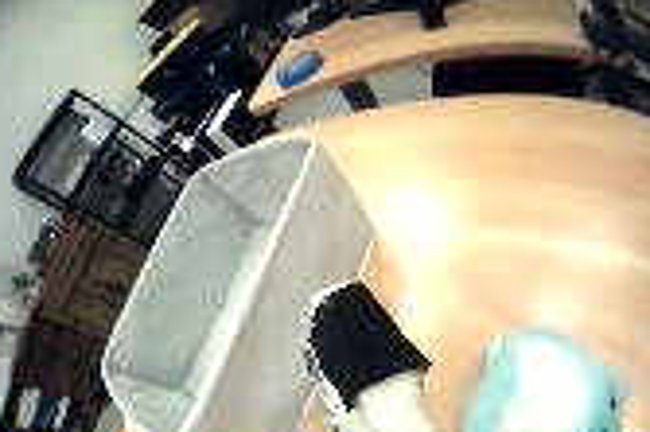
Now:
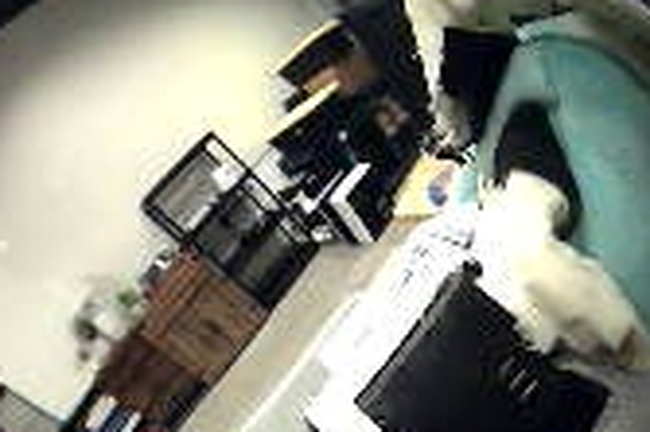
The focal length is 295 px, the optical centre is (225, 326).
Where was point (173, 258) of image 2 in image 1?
[57, 227]
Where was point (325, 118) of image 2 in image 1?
[191, 54]
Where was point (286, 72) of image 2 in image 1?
[147, 17]
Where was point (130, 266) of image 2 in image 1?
[16, 247]
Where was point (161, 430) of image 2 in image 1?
[93, 406]
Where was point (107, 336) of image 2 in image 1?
[10, 327]
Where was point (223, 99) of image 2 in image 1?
[84, 56]
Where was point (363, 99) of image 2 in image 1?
[228, 30]
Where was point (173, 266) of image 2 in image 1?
[59, 236]
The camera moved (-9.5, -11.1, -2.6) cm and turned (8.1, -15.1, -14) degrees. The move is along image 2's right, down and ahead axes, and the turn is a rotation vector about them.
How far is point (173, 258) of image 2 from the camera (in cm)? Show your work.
Same point in image 1: (57, 227)
Lens distortion: too large to triangulate
Depth: about 234.5 cm
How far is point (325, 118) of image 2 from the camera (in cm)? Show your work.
Same point in image 1: (191, 54)
Lens distortion: too large to triangulate
Depth: about 211.8 cm
